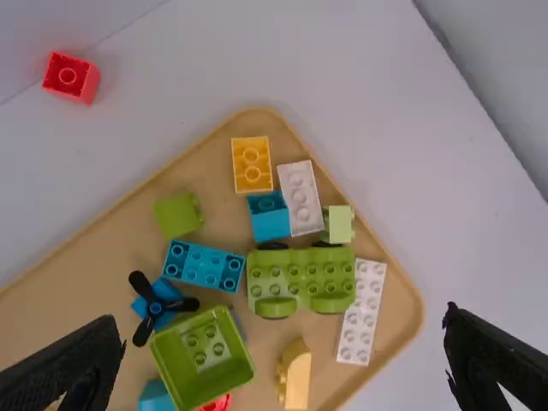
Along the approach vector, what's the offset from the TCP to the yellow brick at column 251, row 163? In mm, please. The approach-axis offset between the TCP and the yellow brick at column 251, row 163 is 207 mm.
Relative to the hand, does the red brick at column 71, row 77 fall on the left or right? Aligning the TCP with the red brick at column 71, row 77 requires a shift to the left.
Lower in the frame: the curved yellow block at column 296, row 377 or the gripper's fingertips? The curved yellow block at column 296, row 377 is lower in the frame.
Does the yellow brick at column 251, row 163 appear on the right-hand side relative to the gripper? no
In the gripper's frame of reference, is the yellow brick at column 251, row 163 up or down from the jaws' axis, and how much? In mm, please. The up/down offset of the yellow brick at column 251, row 163 from the tool axis, in gripper coordinates, is 20 mm down.
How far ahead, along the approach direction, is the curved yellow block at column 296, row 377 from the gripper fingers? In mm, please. In the pointing direction, the distance still to close between the jaws and the curved yellow block at column 296, row 377 is 118 mm.
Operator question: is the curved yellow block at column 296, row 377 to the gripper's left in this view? no
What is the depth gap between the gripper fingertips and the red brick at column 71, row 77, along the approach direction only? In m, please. The approach-axis offset between the TCP and the red brick at column 71, row 77 is 0.231 m.
